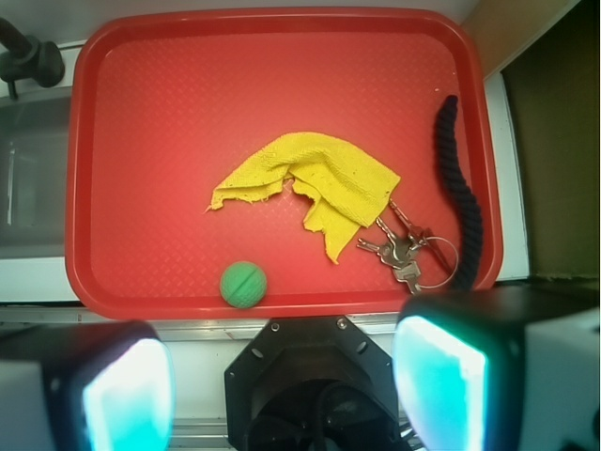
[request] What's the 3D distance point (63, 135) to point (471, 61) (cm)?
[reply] 43.9cm
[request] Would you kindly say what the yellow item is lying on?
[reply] The yellow item is lying on the red tray.
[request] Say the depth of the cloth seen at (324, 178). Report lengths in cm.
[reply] 29.9cm
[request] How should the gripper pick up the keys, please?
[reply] Please grip the keys firmly by their metal bodies or the ring, and lift slowly so that they don't snag on anything nearby.
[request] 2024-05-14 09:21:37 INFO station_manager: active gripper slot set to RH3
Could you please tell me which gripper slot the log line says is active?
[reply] Slot RH3
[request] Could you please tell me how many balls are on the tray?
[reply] There is one ball on the tray.
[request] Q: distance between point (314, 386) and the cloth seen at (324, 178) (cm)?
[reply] 18.2cm
